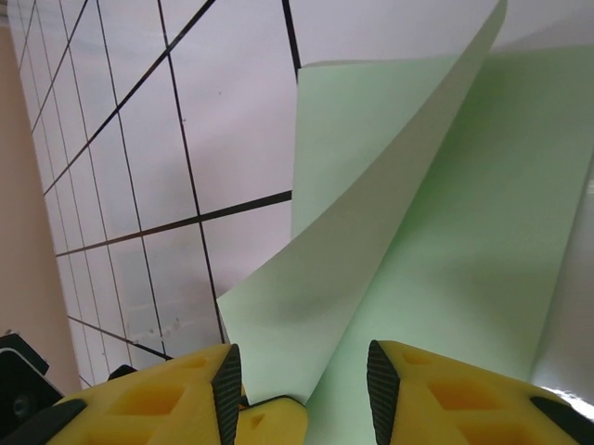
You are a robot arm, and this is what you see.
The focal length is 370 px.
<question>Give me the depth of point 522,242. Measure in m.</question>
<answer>Around 0.092 metres.</answer>
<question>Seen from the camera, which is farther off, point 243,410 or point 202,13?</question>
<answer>Point 202,13.</answer>
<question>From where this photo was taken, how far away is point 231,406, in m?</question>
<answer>Around 0.084 metres.</answer>
